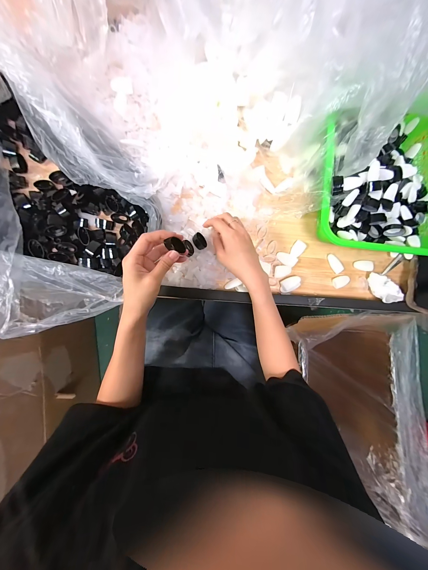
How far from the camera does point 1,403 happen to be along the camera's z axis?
0.471 meters

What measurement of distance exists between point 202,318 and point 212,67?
543 mm

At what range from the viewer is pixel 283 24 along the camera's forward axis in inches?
12.89

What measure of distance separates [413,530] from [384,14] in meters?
1.095

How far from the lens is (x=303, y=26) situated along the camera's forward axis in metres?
0.322

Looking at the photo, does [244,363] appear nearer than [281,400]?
No

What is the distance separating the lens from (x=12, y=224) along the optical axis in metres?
0.359

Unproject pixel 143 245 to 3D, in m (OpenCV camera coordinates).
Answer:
(-0.101, -0.056, 0.303)

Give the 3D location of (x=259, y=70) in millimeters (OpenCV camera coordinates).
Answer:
(91, -428, 424)

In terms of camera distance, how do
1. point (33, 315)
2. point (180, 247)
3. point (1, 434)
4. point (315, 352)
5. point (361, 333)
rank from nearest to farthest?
point (180, 247), point (33, 315), point (1, 434), point (361, 333), point (315, 352)

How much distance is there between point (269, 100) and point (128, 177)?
324 millimetres

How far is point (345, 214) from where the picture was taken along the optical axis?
16.75 inches

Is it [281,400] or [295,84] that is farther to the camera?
[295,84]

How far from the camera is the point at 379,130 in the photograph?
0.360 meters

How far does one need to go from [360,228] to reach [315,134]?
0.217 m

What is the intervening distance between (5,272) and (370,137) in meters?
0.642

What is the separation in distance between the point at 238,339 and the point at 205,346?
84 millimetres

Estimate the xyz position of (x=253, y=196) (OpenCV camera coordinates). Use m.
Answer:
(0.086, -0.197, 0.469)

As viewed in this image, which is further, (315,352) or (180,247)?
(315,352)

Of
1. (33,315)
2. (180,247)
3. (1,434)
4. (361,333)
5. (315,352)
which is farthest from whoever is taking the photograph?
(315,352)

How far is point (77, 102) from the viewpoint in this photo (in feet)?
1.190

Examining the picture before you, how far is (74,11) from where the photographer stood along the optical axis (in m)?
0.333

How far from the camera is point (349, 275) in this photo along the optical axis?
499 mm
